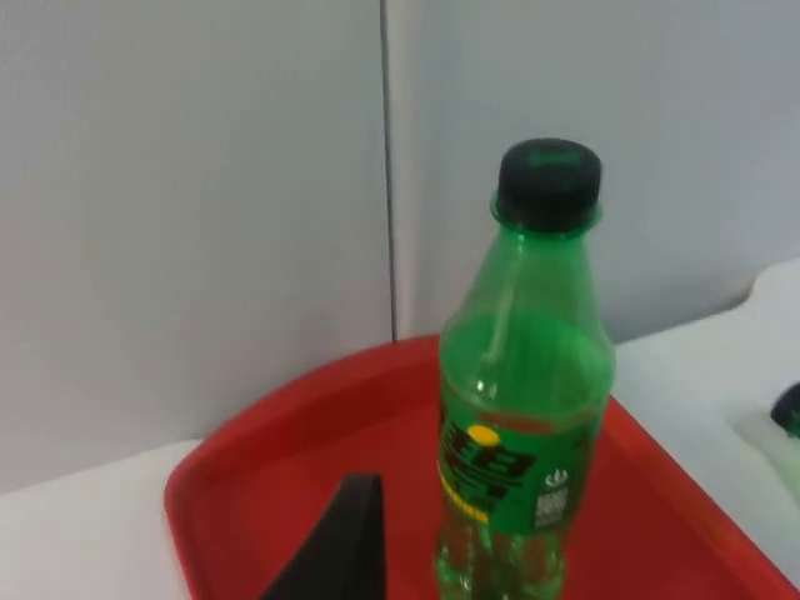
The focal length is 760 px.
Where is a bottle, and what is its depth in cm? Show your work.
Pixel: (526, 350)
Endpoints: (441, 368), (613, 371)
Size in the image = √((613 − 441)² + (371 − 368)²) = 172 px
Physical size ≈ 5.8 cm
Distance from the camera = focal length × physical size / size in the image = 760 × 5.8 / 172 = 25.6 cm
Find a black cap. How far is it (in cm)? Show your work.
Pixel: (548, 188)
Endpoints: (499, 178), (598, 192)
Size in the image = √((598 − 499)² + (192 − 178)²) = 100 px
Physical size ≈ 2.7 cm
Distance from the camera = focal length × physical size / size in the image = 760 × 2.7 / 100 = 20.5 cm
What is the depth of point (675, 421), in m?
0.456
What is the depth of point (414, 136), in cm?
37.4
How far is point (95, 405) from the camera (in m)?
0.407
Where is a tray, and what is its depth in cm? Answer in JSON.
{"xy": [248, 494], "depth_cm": 41.6}
